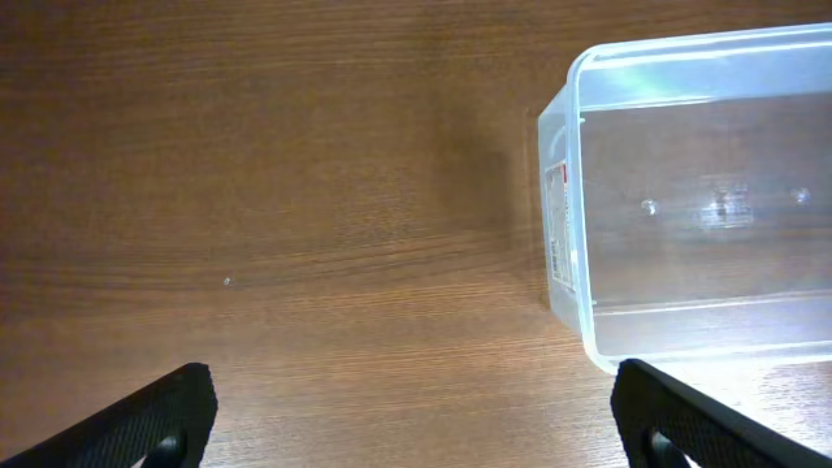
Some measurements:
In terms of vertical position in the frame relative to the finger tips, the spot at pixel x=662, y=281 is further up.
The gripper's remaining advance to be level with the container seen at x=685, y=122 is 10.4 in.
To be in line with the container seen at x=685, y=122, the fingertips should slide 8.3 in to the right.
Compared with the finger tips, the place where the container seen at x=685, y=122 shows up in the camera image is higher.
